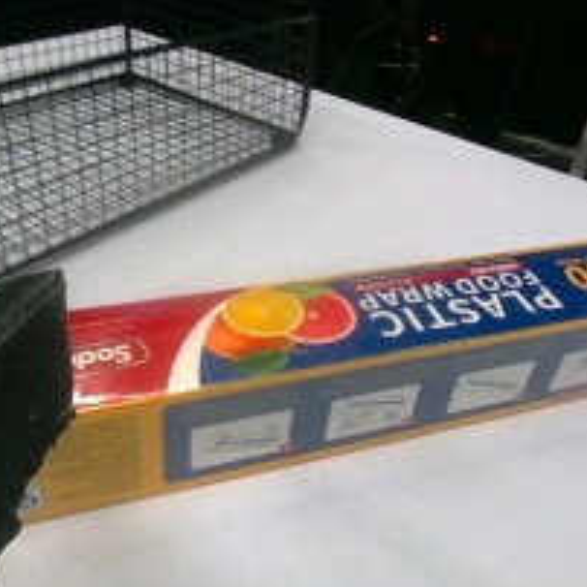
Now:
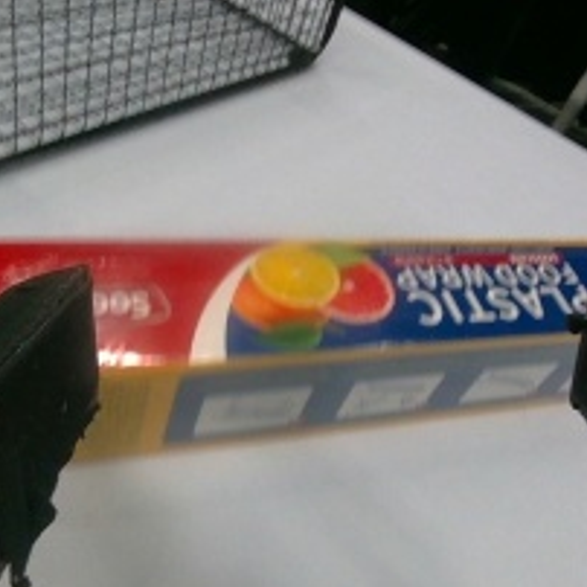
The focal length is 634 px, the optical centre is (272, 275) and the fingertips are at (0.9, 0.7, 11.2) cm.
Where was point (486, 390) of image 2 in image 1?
[470, 396]
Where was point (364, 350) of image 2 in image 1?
[330, 365]
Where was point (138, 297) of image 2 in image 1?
[120, 348]
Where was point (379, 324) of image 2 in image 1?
[343, 341]
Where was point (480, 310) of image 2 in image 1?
[441, 318]
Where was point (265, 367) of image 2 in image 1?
[238, 391]
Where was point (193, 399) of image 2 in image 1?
[181, 433]
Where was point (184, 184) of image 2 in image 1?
[178, 262]
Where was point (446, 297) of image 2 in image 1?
[407, 312]
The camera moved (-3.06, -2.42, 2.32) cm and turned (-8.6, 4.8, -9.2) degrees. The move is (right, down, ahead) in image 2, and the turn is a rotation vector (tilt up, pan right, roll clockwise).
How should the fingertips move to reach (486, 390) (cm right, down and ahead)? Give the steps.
In image 1: (470, 396)
Lens distortion: small
Without the rotation = (470, 396) rotated by (8.6, -4.8, 9.2) degrees = (397, 323)
Shift in x = 397 - 486 = -89 px
Pixels from centre = 397 - 272 = 125 px
Depth = (focal length · move right - pixels from centre · move ahead) / shift = (634 · (-3.06) - 125 · 2.32) / (-89) = (-1940.04 - 290) / (-89) = -2230.04 / (-89) = 25.1 cm
Right of the camera = (x - centre x) · depth / focal length = (486 - 272) · 25.1 / 634 = 8.5 cm
Down from the camera = (y - centre y) · depth / focal length = (390 - 275) · 25.1 / 634 = 4.6 cm
From the fingertips = (right, down, depth) - fingertips = (8.5, 4.6, 25.1) - (0.9, 0.7, 11.2) = (7.6, 3.9, 13.9) cm
Between the fingers? no
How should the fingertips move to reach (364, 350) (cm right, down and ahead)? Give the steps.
In image 1: (330, 365)
Lens distortion: small
Without the rotation = (330, 365) rotated by (8.6, -4.8, 9.2) degrees = (269, 273)
Shift in x = 269 - 364 = -95 px
Pixels from centre = 269 - 272 = -3 px
Depth = (focal length · move right - pixels from centre · move ahead) / shift = (634 · (-3.06) - (-3) · 2.32) / (-95) = (-1940.04 - (-6.96)) / (-95) = -1933.08 / (-95) = 20.3 cm
Right of the camera = (x - centre x) · depth / focal length = (364 - 272) · 20.3 / 634 = 2.9 cm
Down from the camera = (y - centre y) · depth / focal length = (350 - 275) · 20.3 / 634 = 2.4 cm
From the fingertips = (right, down, depth) - fingertips = (2.9, 2.4, 20.3) - (0.9, 0.7, 11.2) = (2.0, 1.7, 9.1) cm
Between the fingers? no
